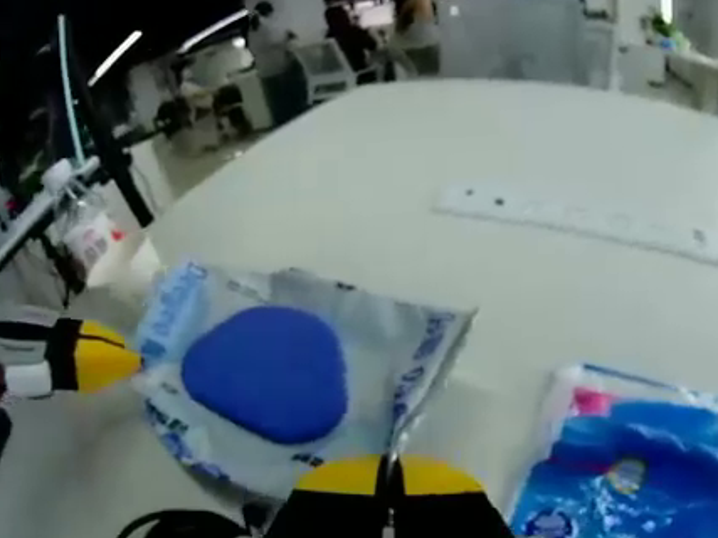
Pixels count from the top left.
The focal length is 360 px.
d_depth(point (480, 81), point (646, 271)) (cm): 51.0
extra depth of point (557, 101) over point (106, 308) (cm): 17.1
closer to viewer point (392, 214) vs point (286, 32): point (392, 214)
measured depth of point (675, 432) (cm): 9.8
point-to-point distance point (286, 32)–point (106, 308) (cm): 317.1
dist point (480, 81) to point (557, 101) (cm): 24.0
